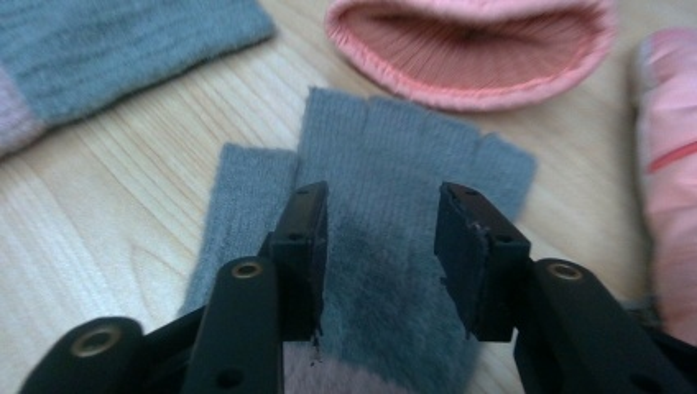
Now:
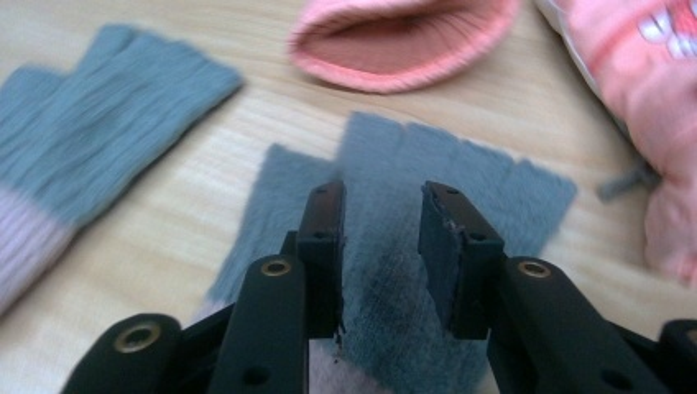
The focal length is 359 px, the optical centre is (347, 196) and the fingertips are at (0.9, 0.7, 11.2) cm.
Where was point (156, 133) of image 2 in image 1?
[164, 57]
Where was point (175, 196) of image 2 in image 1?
[158, 127]
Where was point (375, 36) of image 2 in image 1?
[425, 38]
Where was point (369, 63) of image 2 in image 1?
[407, 63]
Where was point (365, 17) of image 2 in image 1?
[417, 11]
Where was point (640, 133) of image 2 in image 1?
[669, 263]
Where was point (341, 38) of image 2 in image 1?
[386, 26]
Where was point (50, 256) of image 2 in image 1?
[16, 142]
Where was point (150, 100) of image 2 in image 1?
[172, 19]
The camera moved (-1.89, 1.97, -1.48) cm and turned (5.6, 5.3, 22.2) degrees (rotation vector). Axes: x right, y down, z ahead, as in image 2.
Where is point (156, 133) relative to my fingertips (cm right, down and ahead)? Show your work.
Match in image 1: (164, 57)
Lens distortion: small
With the camera's turn undone = (164, 57) rotated by (-5.6, -5.3, -22.2) degrees = (91, 176)
Disparity in x = 91 − 156 = -65 px
Pixels from centre = 91 − 347 = -256 px
Depth = (focal length × move right − pixels from centre × move ahead) ÷ disparity = (359 × (-1.89) − (-256) × (-1.48)) ÷ (-65) = (-678.51 − 378.88) ÷ (-65) = -1057.39 ÷ (-65) = 16.3 cm
Right of the camera = (x − centre x) × depth ÷ focal length = (156 − 347) × 16.3 ÷ 359 = -8.7 cm
Down from the camera = (y − centre y) × depth ÷ focal length = (133 − 196) × 16.3 ÷ 359 = -2.9 cm
From the fingertips = (right, down, depth) − fingertips = (-8.7, -2.9, 16.3) − (0.9, 0.7, 11.2) = (-9.6, -3.6, 5.1) cm
Between the fingers? no
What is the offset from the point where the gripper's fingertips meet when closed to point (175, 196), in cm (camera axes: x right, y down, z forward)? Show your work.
Match in image 1: (158, 127)
Lens distortion: small
With the camera's turn undone = (158, 127) rotated by (-5.6, -5.3, -22.2) degrees = (109, 246)
Disparity in x = 109 − 175 = -66 px
Pixels from centre = 109 − 347 = -238 px
Depth = (focal length × move right − pixels from centre × move ahead) ÷ disparity = (359 × (-1.89) − (-238) × (-1.48)) ÷ (-66) = (-678.51 − 352.24) ÷ (-66) = -1030.75 ÷ (-66) = 15.6 cm
Right of the camera = (x − centre x) × depth ÷ focal length = (175 − 347) × 15.6 ÷ 359 = -7.5 cm
Down from the camera = (y − centre y) × depth ÷ focal length = (196 − 196) × 15.6 ÷ 359 = 0.0 cm
From the fingertips = (right, down, depth) − fingertips = (-7.5, 0.0, 15.6) − (0.9, 0.7, 11.2) = (-8.4, -0.7, 4.4) cm
Between the fingers? no
